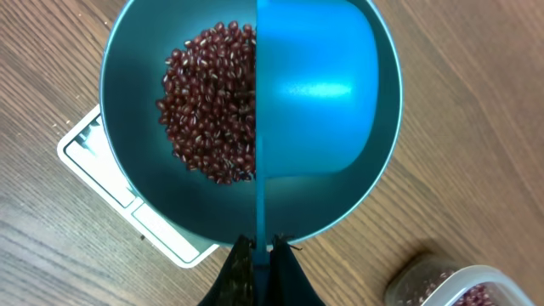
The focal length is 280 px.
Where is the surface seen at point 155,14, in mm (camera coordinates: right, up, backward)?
(-63, 76, -152)

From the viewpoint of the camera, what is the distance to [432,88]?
0.278 m

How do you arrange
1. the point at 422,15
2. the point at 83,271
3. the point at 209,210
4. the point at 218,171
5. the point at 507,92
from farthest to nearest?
the point at 507,92 > the point at 422,15 > the point at 83,271 > the point at 218,171 > the point at 209,210

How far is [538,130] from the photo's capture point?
0.306m

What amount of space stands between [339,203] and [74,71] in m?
0.232

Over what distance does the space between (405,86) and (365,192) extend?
0.521ft

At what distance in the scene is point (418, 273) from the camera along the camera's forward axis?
0.902ft

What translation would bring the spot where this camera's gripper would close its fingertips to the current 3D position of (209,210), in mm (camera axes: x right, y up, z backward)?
(-39, -4, -86)

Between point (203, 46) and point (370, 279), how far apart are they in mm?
281

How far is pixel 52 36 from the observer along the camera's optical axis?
0.218 meters

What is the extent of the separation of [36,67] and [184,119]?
0.455 feet

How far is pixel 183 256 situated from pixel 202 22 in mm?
191

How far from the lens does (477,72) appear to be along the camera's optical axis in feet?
0.933

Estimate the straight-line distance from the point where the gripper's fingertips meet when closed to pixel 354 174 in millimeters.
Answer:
104

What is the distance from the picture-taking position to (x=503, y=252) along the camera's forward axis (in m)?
0.320

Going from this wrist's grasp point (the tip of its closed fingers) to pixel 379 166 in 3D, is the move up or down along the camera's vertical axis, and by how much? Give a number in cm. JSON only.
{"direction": "up", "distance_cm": 2.6}

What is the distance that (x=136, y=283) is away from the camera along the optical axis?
25.5cm

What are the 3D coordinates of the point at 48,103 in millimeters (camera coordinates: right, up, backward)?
(-181, 40, -224)

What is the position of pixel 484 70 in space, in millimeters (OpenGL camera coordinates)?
(224, 85, -285)

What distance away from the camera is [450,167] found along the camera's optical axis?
29.3cm

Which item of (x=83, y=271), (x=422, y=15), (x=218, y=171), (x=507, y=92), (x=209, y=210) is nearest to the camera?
(x=209, y=210)

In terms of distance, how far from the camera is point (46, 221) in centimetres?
23.5

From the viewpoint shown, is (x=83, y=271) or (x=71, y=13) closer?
(x=71, y=13)

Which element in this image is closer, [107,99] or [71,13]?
[107,99]

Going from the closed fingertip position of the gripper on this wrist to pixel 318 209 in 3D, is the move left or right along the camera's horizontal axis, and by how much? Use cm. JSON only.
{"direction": "right", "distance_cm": 3.2}

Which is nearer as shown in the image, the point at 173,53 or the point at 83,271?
the point at 173,53

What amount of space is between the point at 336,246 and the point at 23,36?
329mm
